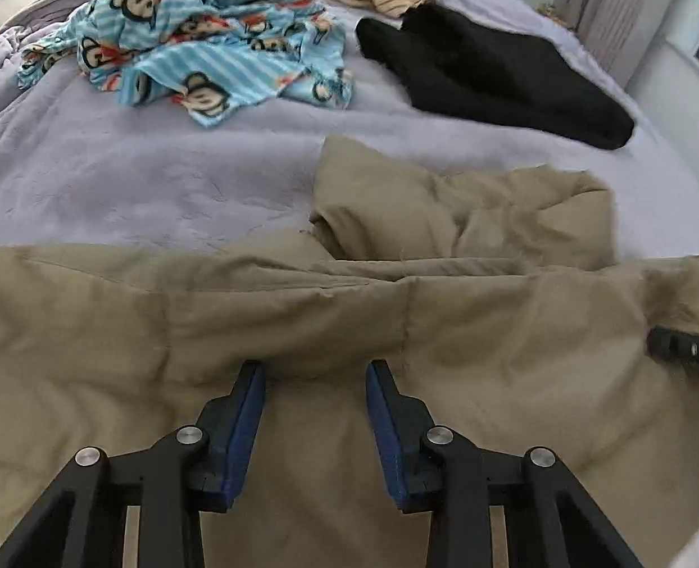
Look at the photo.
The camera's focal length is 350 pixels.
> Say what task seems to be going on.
Handling or folding laundry
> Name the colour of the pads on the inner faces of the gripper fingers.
Blue
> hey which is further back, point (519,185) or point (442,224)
point (519,185)
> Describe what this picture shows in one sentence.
Two black robot grippers with blue inner pads reach over a tan piece of clothing or fabric spread on a pale lavender-grey surface, with a blue cartoon-print cloth and a folded black item behind it.
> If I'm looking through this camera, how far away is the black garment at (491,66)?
approx. 0.339 metres
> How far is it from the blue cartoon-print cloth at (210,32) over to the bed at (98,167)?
approx. 0.225 metres
